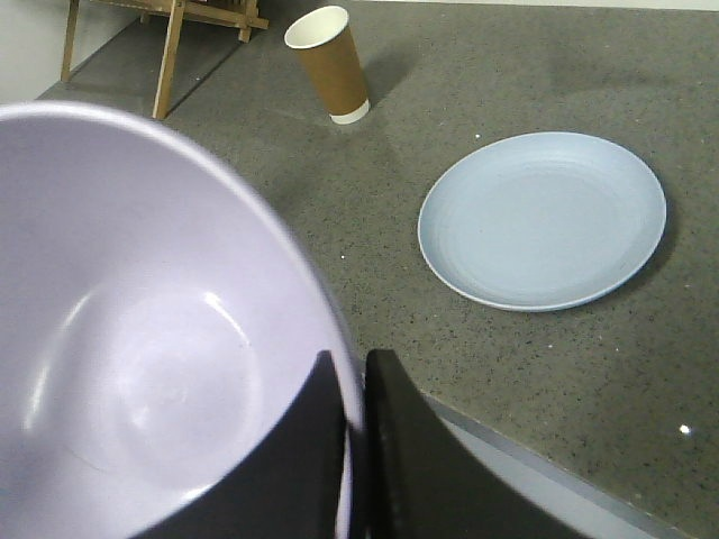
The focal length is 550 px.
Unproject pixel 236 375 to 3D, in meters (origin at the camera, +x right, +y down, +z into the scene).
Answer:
(-0.035, 0.036, 0.156)

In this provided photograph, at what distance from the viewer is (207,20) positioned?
1046 millimetres

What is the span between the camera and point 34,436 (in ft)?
0.508

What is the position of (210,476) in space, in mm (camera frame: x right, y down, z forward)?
(-41, 63, 153)

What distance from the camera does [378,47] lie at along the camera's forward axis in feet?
2.948

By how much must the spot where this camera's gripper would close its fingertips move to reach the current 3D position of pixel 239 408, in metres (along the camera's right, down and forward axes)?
(-0.033, 0.015, 0.034)

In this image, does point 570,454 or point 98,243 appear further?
point 570,454

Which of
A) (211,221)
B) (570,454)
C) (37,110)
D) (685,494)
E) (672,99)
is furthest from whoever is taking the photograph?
(672,99)

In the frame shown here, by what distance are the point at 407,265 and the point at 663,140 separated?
0.291 metres

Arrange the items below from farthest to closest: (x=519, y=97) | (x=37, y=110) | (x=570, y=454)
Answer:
1. (x=519, y=97)
2. (x=570, y=454)
3. (x=37, y=110)

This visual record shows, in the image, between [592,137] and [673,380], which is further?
[592,137]

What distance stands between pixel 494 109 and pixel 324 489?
2.252 feet

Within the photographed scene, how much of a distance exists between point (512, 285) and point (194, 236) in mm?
411

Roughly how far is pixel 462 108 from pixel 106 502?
65.5cm

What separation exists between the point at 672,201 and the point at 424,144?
0.945 ft

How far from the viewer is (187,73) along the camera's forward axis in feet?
3.489

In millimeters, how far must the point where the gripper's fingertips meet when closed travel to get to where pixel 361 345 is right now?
421

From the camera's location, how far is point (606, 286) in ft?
1.503

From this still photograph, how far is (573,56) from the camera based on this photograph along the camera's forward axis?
720 millimetres

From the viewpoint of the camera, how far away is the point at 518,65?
29.32 inches

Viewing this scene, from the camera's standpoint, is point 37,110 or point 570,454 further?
point 570,454

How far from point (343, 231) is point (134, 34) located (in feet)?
3.103

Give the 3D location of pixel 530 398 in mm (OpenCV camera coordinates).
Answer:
(137, 122, 450)

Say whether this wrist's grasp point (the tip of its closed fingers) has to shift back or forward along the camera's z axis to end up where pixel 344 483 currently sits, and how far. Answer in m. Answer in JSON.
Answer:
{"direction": "back", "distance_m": 0.024}

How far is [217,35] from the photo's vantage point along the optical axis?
1.135 meters

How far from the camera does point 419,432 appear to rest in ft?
0.273

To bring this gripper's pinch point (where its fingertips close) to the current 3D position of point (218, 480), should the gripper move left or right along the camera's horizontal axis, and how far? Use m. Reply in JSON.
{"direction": "left", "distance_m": 0.039}
